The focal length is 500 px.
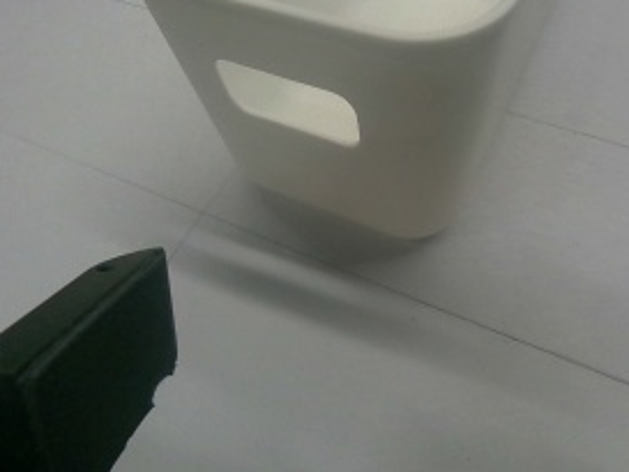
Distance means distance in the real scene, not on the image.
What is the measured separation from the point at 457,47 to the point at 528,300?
0.101 meters

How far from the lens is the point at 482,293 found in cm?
16.7

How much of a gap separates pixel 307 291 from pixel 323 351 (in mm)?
22

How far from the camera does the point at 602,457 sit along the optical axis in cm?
13.7

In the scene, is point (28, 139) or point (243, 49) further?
point (28, 139)

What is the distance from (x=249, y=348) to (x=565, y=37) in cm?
19.4

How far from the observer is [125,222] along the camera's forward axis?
0.202m

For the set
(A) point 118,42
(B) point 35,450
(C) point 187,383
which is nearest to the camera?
(B) point 35,450

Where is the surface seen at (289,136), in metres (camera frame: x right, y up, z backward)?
(-0.007, 0.029, -0.147)

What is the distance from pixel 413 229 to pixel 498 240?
3.5 centimetres

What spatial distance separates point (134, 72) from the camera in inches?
9.61

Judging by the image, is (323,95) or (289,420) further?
(323,95)

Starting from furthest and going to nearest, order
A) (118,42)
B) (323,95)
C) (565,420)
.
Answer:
(118,42) > (323,95) > (565,420)

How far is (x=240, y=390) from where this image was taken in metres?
0.163

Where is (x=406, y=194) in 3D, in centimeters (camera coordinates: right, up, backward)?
(2.7, 1.2, -14.6)

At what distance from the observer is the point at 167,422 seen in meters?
0.162

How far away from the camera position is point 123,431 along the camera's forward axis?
7.8 cm

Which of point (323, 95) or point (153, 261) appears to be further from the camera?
point (323, 95)

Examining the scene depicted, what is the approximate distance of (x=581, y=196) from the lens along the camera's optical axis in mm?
179

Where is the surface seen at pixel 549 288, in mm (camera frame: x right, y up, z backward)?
(80, -18, -164)

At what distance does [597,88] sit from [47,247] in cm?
23.2

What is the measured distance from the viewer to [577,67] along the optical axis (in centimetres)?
20.9

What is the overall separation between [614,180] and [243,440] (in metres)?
0.162
